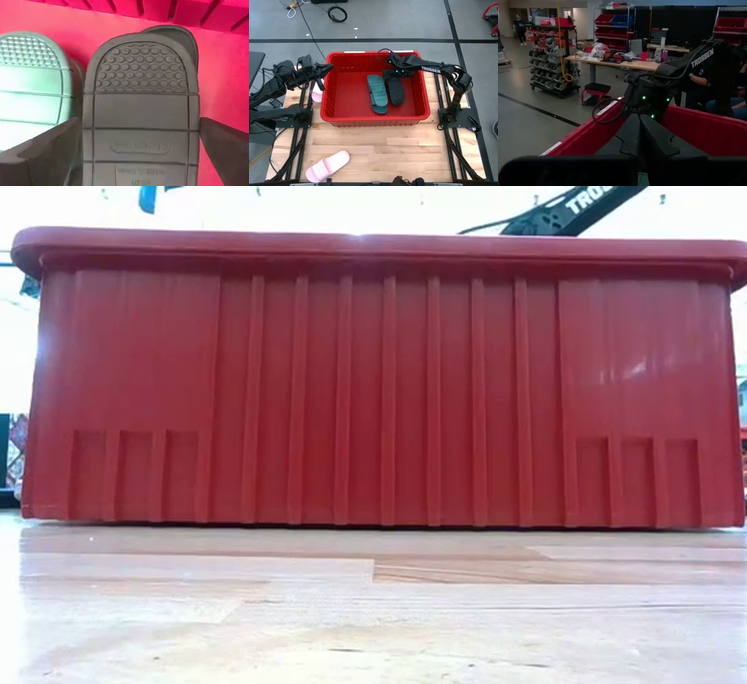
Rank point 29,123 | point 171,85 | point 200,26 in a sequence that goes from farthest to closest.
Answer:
point 200,26 → point 29,123 → point 171,85

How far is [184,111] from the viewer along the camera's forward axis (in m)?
0.102

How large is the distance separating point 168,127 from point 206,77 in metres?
0.111

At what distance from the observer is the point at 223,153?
0.084 meters

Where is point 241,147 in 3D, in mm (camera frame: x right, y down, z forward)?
(52, 24, 73)

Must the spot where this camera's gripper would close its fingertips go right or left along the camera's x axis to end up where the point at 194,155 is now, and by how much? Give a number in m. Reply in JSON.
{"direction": "right", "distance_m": 0.032}

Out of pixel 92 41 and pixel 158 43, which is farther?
pixel 92 41

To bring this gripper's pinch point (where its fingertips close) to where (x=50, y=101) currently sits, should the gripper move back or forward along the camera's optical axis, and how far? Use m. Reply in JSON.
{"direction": "forward", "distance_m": 0.036}

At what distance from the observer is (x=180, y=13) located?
162 mm

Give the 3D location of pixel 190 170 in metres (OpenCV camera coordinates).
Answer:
(0.042, 0.049, 0.105)

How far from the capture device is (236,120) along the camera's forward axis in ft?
0.594

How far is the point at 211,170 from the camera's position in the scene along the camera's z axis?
18.7 centimetres

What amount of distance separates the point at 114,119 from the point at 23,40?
0.129 meters

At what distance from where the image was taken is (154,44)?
4.10 inches

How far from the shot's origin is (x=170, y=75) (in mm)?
103

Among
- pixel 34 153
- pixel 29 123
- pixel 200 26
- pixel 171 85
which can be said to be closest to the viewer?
pixel 34 153

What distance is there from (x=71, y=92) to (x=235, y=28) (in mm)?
171

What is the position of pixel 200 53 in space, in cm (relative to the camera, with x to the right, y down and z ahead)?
(8.5, -4.5, 18.5)

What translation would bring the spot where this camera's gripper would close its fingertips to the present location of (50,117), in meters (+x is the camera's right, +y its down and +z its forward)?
(-0.075, 0.001, 0.033)

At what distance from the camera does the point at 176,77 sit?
4.01 inches

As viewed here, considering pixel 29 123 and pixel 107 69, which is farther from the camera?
pixel 29 123

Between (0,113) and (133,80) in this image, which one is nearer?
(133,80)

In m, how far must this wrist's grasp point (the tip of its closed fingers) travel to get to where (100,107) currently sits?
0.029

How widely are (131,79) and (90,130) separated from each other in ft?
0.141

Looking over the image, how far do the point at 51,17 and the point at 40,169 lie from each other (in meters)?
0.206

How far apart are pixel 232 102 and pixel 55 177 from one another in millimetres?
185

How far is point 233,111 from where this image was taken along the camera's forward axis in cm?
18.1
